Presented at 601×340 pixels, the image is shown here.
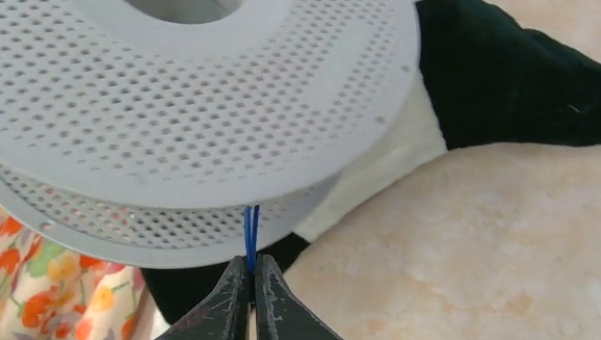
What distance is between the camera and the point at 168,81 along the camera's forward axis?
0.145 m

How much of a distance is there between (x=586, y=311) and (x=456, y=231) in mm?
109

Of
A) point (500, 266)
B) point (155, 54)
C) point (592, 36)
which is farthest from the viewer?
point (592, 36)

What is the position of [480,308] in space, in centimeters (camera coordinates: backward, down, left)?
(-36.1, 11.0, -14.3)

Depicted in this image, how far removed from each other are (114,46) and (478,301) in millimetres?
332

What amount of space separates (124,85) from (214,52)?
34 millimetres

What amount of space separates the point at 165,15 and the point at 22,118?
0.099 metres

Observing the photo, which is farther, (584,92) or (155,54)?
(584,92)

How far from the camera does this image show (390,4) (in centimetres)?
19.3

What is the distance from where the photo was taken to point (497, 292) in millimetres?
363

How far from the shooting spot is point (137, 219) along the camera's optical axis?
0.590ft

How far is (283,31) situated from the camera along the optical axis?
0.170 m

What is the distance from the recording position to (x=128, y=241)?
179 mm

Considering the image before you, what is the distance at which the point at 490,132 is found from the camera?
36.0 cm

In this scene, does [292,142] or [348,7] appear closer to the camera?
[292,142]

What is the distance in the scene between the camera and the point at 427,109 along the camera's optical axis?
0.337 metres

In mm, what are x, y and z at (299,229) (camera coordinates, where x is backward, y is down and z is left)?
(-396, 53, 1)

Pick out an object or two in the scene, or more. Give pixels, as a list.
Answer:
- cable [251, 233]
